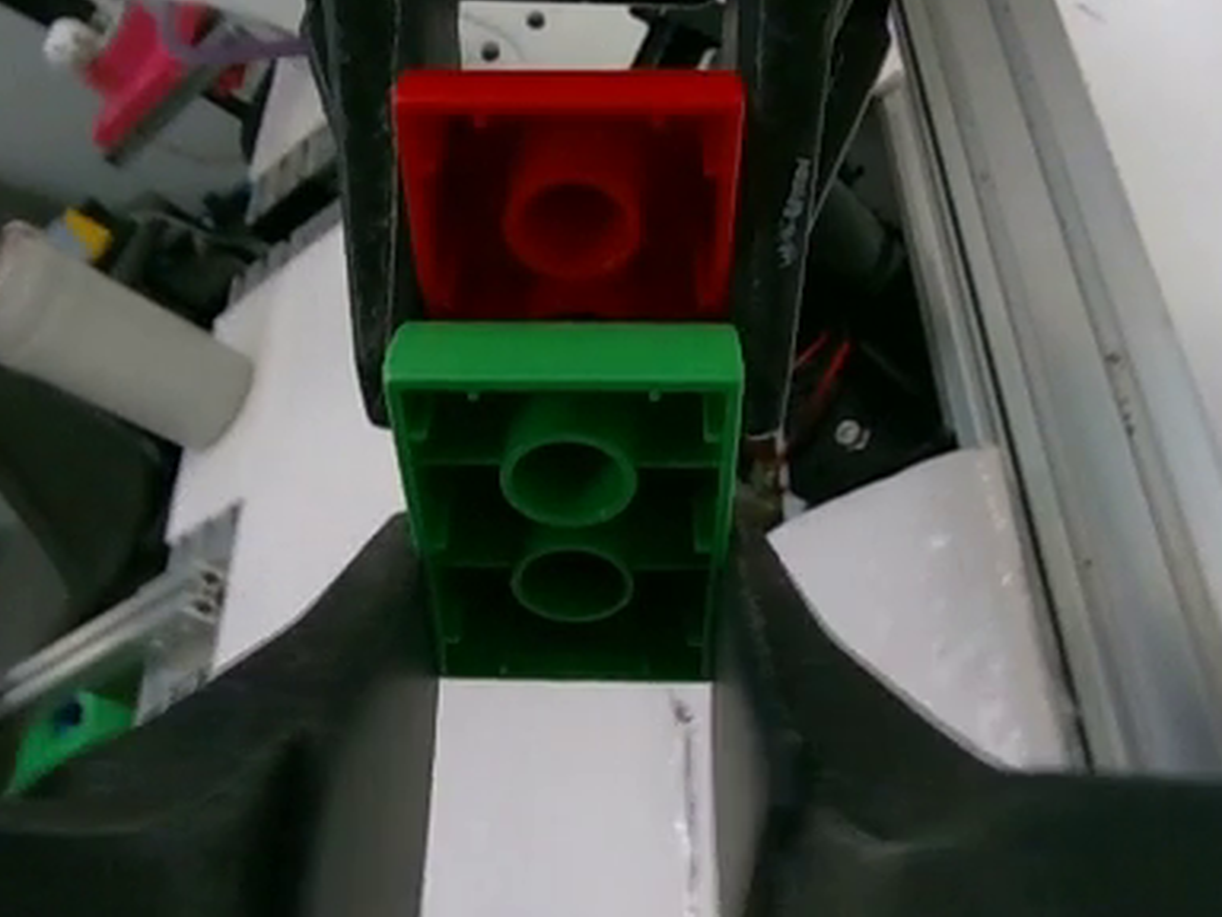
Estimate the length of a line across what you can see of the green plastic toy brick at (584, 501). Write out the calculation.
Actual span: about 3.3 cm
Edge pixels: (408, 501), (730, 501)
Apparent span = 730 - 408 = 322 px
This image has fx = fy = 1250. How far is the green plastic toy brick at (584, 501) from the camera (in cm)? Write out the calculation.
Depth = focal length * actual span / apparent span = 1250 * 3.3 / 322 = 12.8 cm
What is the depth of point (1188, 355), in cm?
41.5
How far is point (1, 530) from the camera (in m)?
2.750
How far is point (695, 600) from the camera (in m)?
0.143
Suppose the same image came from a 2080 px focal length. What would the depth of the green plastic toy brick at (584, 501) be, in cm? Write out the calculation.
Depth = focal length * actual span / apparent span = 2080 * 3.3 / 322 = 21.3 cm
